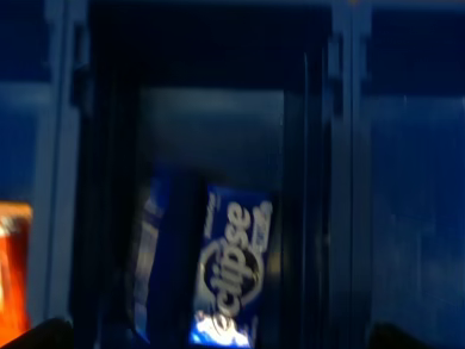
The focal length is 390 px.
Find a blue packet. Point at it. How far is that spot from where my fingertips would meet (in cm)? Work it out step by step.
Where the fingertips would meet: pixel (225, 323), depth ≈ 9.9 cm
Blue packet: pixel (239, 212), depth ≈ 18.8 cm
Ahead = object depth − fingertip depth = 18.8 − 9.9 = 8.9 cm
Right of the fingertips ≈ 0.7 cm
Down from the fingertips ≈ -2.6 cm
Total distance = √(ahead² + right² + down²) = √(8.9² + 0.7² + (-2.6)²) = 9.3 cm
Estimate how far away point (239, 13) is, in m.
0.15
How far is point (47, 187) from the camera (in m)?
0.13
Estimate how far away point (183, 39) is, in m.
0.17
